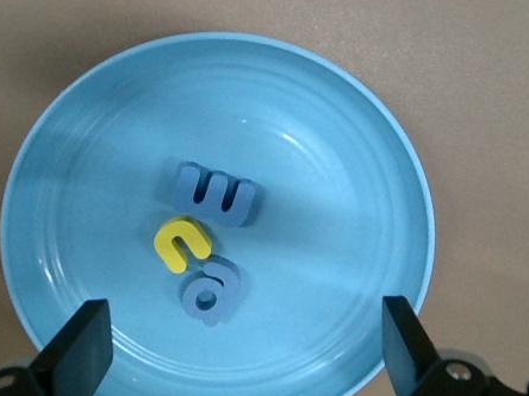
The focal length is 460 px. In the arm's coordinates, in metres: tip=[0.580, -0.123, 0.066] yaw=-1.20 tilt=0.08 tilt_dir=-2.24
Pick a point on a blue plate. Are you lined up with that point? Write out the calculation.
Blue plate: at (253, 107)
Where the gripper would land: (249, 233)
Error right in the picture: about 0.003 m
Error up in the picture: about 0.063 m
Picture right, in the arm's axes = (cos(yaw), sin(yaw)) = (cos(-1.20), sin(-1.20)) = (0.362, -0.932)
Picture up, in the arm's axes = (-sin(yaw), cos(yaw)) = (0.932, 0.362)
Move = error right * picture right + error up * picture up = 0.003 * (0.362, -0.932) + 0.063 * (0.932, 0.362) = (0.060, 0.020) m
Target = tip + move = (0.580, -0.123) + (0.060, 0.020) = (0.640, -0.103) m
Distance to move = sqrt(0.060^2 + 0.020^2) = 0.063 m
Lined up (within 0.02 m)? 0.063 >= 0.02, so no
